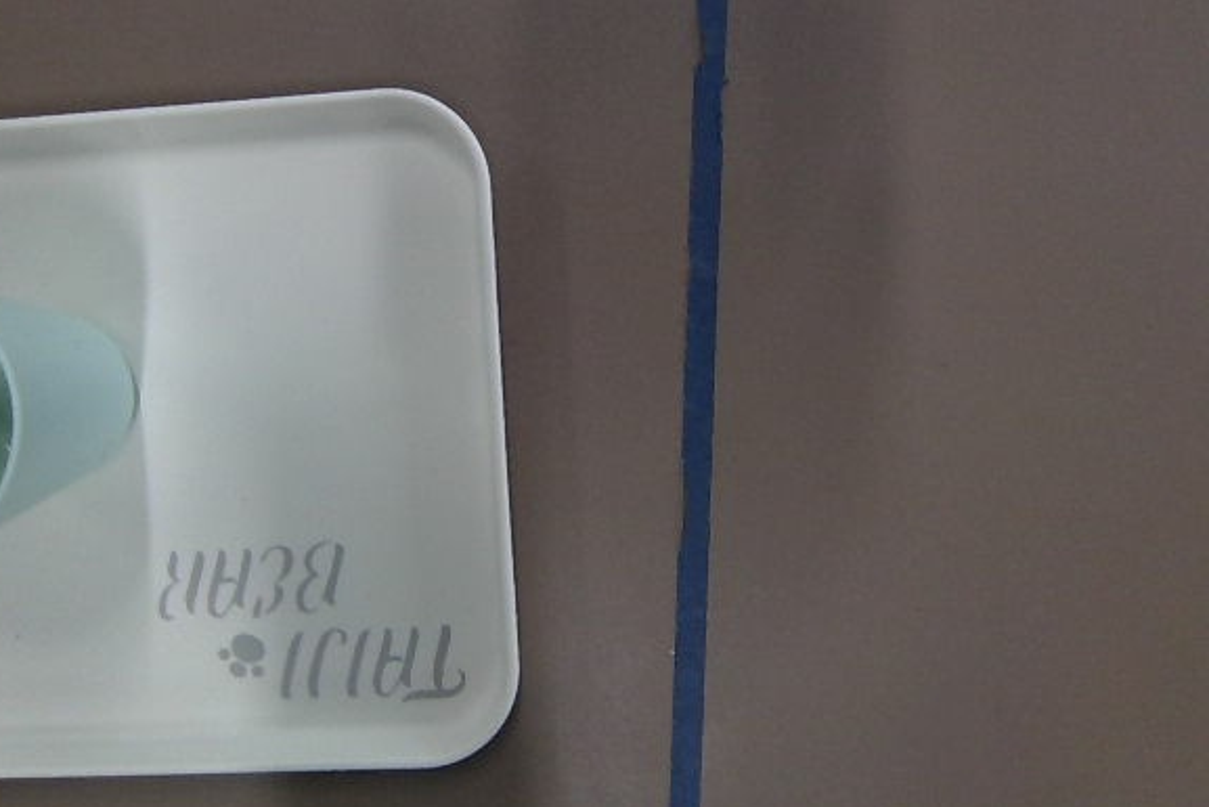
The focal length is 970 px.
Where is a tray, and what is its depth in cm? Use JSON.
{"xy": [275, 590], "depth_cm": 32.9}
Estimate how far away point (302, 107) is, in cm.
32.2
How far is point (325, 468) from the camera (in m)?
0.327
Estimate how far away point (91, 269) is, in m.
0.332
